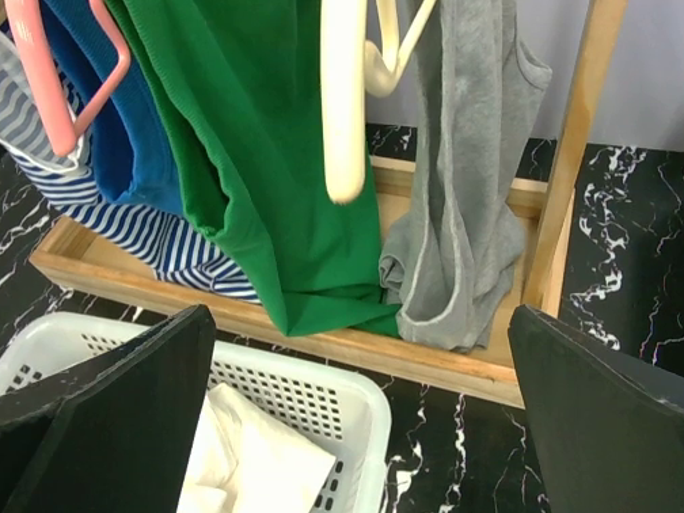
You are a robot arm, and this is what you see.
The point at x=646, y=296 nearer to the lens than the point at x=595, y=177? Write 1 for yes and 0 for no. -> 1
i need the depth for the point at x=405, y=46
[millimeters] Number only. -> 166
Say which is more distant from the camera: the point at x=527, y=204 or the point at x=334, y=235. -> point at x=527, y=204
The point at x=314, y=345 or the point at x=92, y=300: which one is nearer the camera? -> point at x=314, y=345
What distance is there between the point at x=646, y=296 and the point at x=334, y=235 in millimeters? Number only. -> 328
